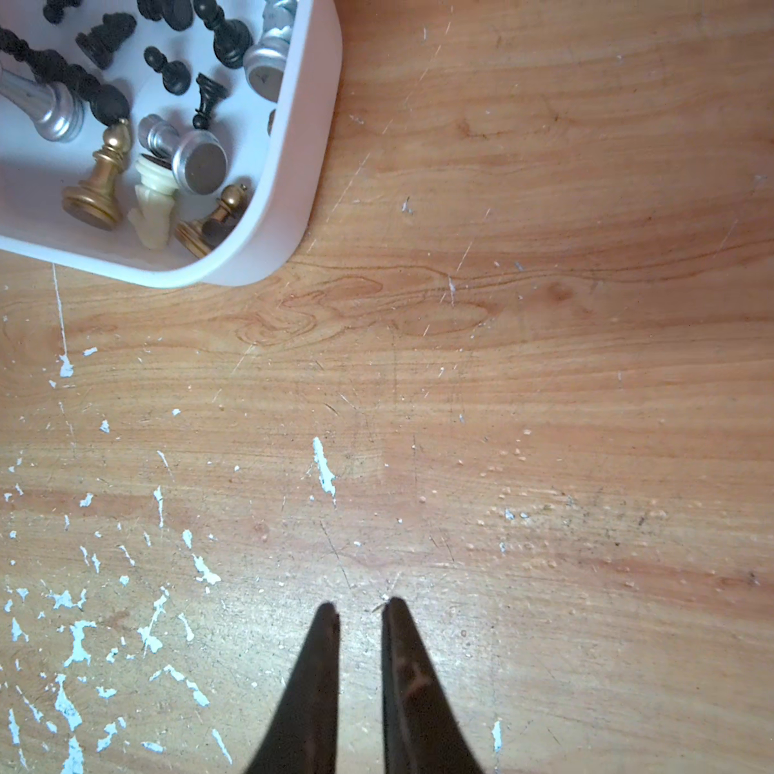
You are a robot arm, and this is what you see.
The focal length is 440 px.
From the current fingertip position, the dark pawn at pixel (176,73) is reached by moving 10.1 centimetres left, 11.9 centimetres up and 21.0 centimetres forward.
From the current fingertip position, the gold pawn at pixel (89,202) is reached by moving 14.8 centimetres left, 6.2 centimetres up and 18.3 centimetres forward.
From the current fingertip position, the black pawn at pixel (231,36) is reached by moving 6.8 centimetres left, 13.3 centimetres up and 20.3 centimetres forward.
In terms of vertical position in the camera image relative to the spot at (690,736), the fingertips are further up.
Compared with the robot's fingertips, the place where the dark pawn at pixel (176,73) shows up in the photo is higher.
